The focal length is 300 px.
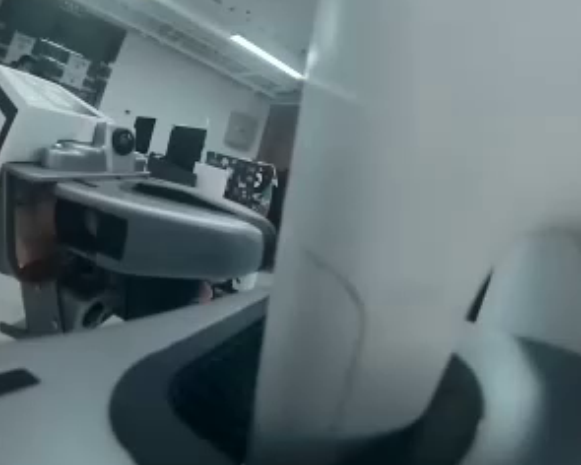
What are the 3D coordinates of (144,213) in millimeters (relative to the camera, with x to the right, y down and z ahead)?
(-63, -6, 125)

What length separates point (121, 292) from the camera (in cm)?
16.8

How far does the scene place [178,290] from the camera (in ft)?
0.55

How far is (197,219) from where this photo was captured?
0.437 ft

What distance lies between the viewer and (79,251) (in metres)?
0.14

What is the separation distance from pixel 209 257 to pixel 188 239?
0.042 feet

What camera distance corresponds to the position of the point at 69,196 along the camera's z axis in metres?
0.13

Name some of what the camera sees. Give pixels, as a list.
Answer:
- handle (463,136)

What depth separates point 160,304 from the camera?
0.561ft

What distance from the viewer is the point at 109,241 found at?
131mm

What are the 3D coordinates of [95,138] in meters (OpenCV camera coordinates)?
(-0.131, -0.054, 0.174)

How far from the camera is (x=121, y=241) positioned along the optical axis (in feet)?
0.42
